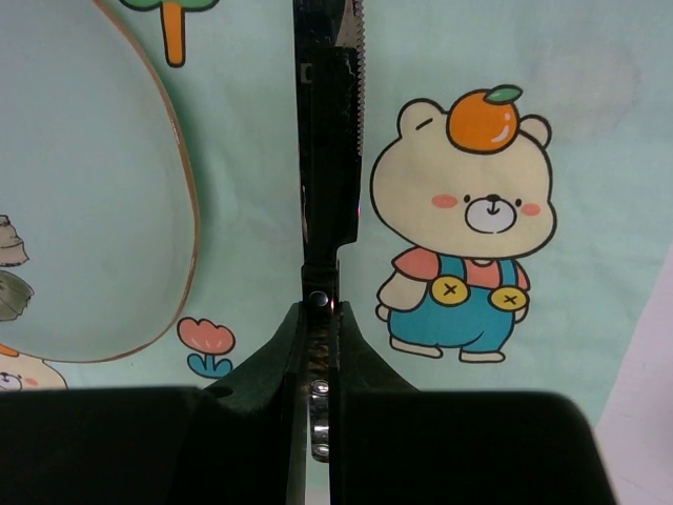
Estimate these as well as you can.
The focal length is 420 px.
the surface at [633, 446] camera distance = 20 cm
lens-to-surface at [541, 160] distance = 15 cm
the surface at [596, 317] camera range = 17 cm
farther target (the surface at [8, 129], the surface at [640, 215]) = the surface at [8, 129]
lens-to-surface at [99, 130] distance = 18 cm
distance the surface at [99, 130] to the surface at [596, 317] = 23 cm
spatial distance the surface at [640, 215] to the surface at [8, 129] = 27 cm
